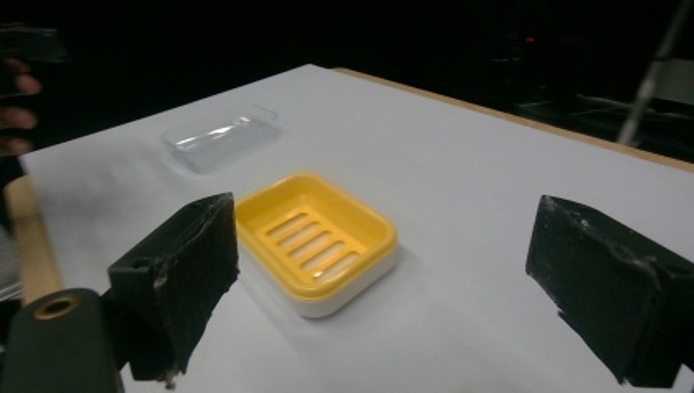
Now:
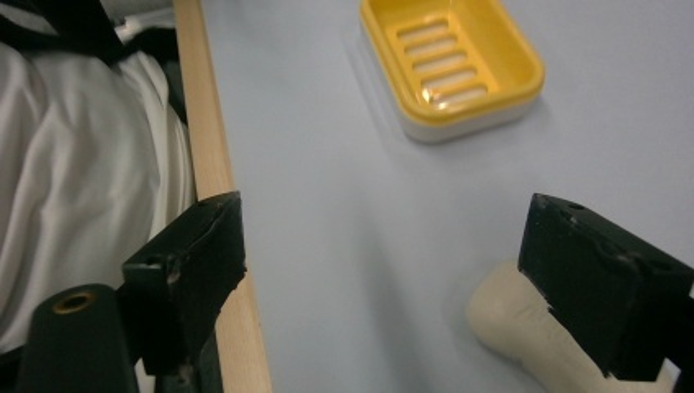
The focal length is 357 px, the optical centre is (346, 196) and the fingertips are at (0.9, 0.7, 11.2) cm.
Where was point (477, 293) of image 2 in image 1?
out of view
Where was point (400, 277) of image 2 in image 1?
out of view
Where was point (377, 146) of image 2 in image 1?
[279, 340]
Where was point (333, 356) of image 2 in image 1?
out of view
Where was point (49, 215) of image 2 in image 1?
out of view
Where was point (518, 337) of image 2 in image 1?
out of view
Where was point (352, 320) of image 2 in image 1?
out of view
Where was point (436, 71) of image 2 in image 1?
[309, 252]
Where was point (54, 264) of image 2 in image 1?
out of view
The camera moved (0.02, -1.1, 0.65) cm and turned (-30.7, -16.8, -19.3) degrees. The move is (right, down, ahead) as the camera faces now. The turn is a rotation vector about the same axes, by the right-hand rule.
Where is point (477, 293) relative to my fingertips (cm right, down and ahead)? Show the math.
Same point in image 1: out of view, so can't triangulate
Depth ≈ 18.7 cm
Right of the camera = (x − centre x) × depth ÷ focal length = (477 − 346) × 18.7 ÷ 357 = 6.9 cm
Down from the camera = (y − centre y) × depth ÷ focal length = (293 − 196) × 18.7 ÷ 357 = 5.1 cm
From the fingertips = (right, down, depth) − fingertips = (6.9, 5.1, 18.7) − (0.9, 0.7, 11.2) = (6.0, 4.4, 7.5) cm
If I closed now, would that point be between the fingertips? no
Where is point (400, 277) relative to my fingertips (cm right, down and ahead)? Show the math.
Same point in image 1: out of view, so can't triangulate
Depth ≈ 21.3 cm
Right of the camera = (x − centre x) × depth ÷ focal length = (400 − 346) × 21.3 ÷ 357 = 3.2 cm
Down from the camera = (y − centre y) × depth ÷ focal length = (277 − 196) × 21.3 ÷ 357 = 4.8 cm
From the fingertips = (right, down, depth) − fingertips = (3.2, 4.8, 21.3) − (0.9, 0.7, 11.2) = (2.3, 4.1, 10.1) cm
If I closed now, would that point be between the fingertips? no
